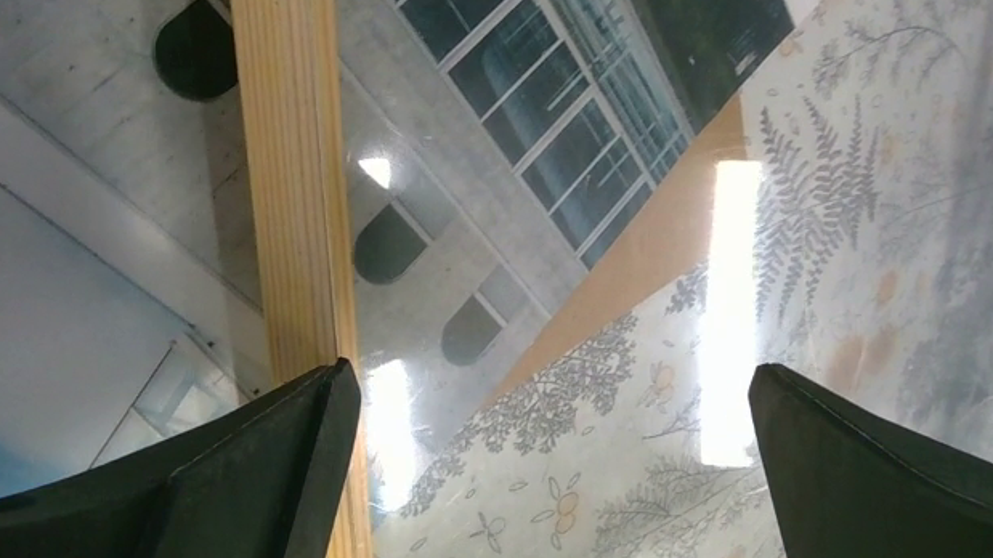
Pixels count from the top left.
[INFO] remaining TCP advance to the pane at [538, 101]: 0.08 m.
